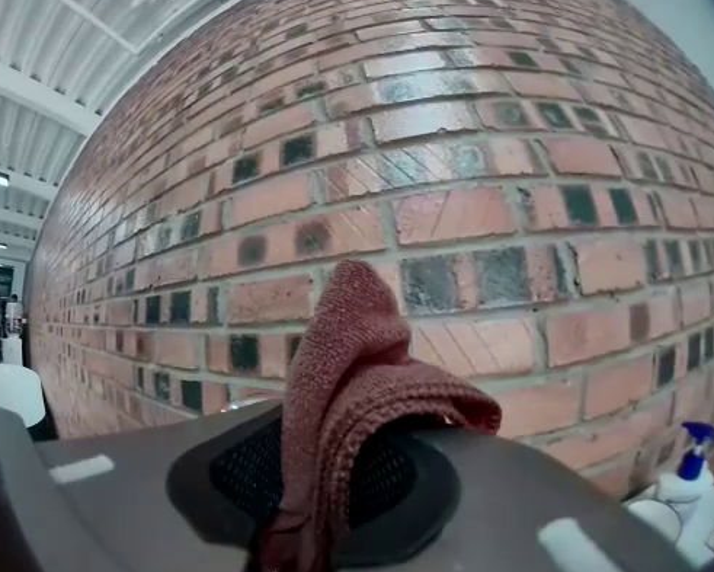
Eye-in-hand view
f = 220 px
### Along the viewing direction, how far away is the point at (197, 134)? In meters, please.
Roughly 0.294 meters.

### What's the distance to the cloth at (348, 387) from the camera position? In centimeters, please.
Roughly 7.1 centimeters.

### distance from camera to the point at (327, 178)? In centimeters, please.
Roughly 22.6 centimeters.

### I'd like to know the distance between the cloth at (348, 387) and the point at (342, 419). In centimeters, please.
Roughly 1.1 centimeters.

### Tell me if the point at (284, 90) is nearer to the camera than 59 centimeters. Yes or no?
Yes.

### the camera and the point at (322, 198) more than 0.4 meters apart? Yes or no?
No.

